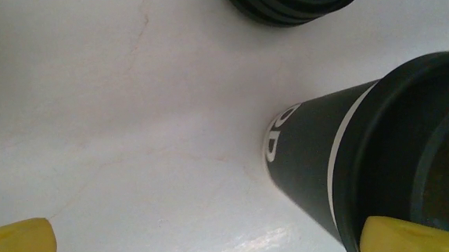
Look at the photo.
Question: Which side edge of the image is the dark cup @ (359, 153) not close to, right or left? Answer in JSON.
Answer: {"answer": "left"}

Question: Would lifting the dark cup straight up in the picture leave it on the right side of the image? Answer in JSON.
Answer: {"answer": "yes"}

